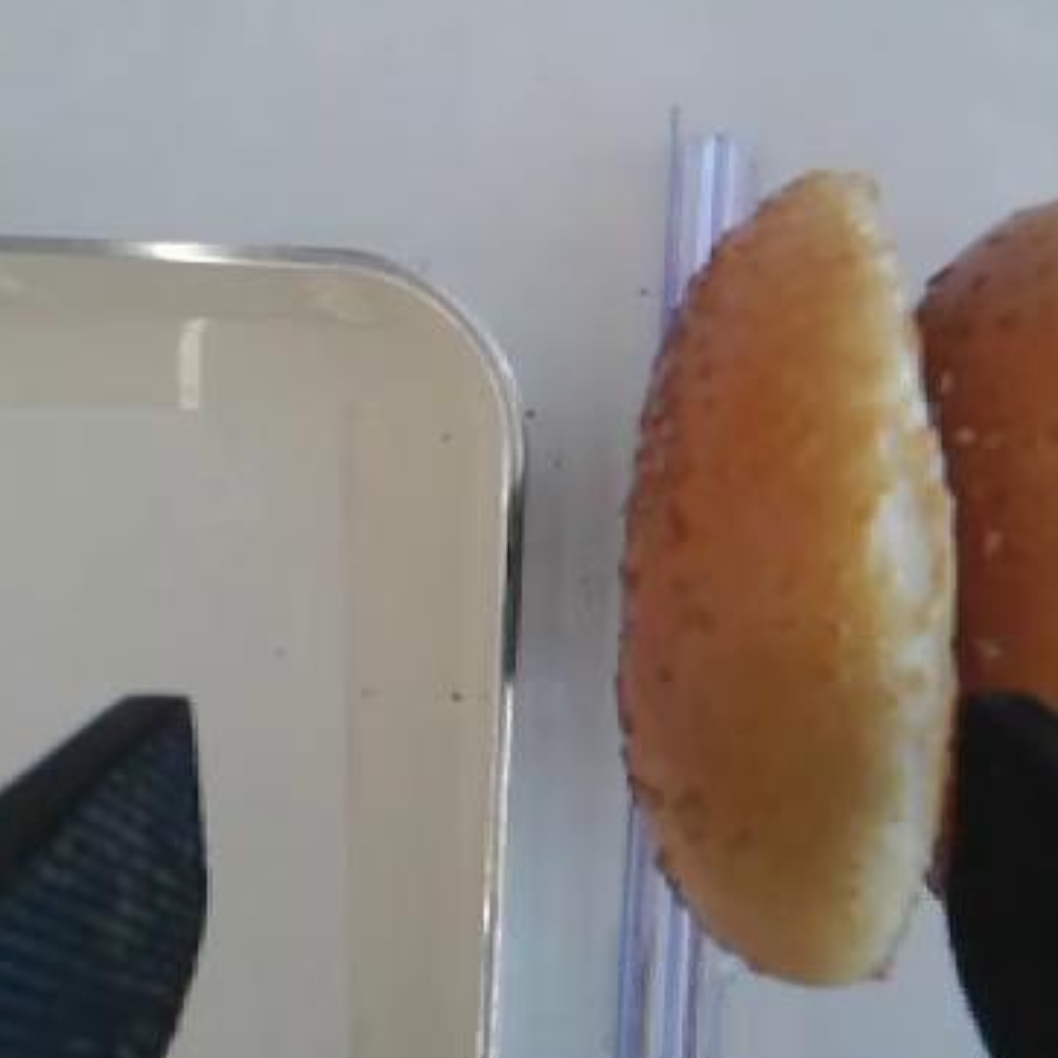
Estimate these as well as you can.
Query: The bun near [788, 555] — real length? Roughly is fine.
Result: Approximately 3 inches.
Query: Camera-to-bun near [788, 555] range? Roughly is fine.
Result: Approximately 5 inches.
